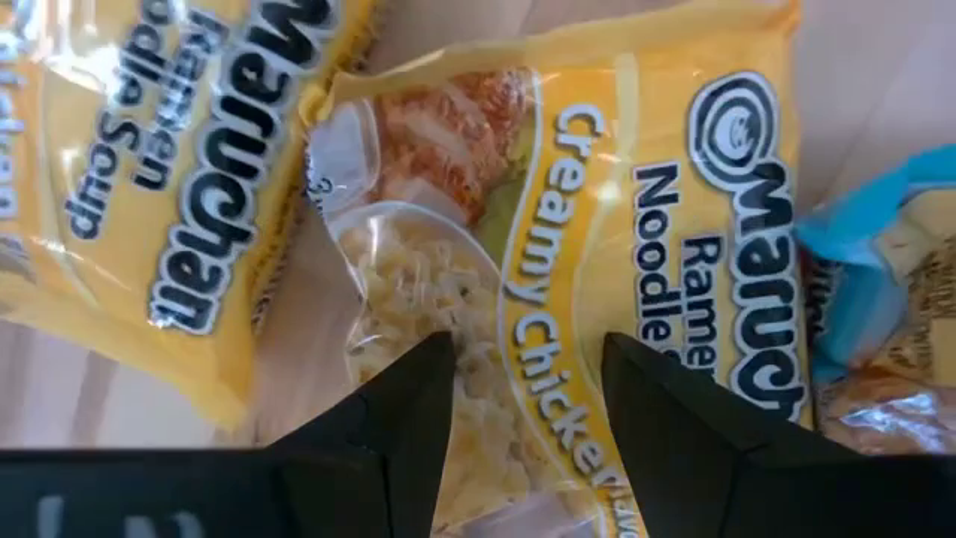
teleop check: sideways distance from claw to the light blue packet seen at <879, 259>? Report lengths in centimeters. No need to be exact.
Measured left/right from the fingertips, the light blue packet seen at <879, 259> sits 7 cm right.
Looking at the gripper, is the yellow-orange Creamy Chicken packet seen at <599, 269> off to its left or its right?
Aligning the TCP with the yellow-orange Creamy Chicken packet seen at <599, 269> requires a shift to the right.
